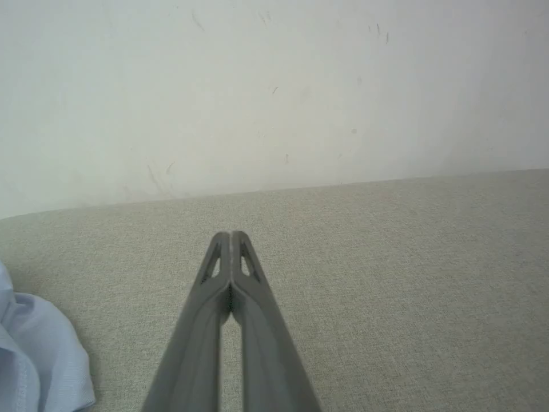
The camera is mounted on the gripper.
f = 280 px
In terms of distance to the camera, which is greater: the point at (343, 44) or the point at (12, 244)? the point at (343, 44)
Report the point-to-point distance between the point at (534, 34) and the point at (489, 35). 9.1 cm
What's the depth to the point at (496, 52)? 51.6 cm
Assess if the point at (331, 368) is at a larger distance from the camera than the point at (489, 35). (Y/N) N
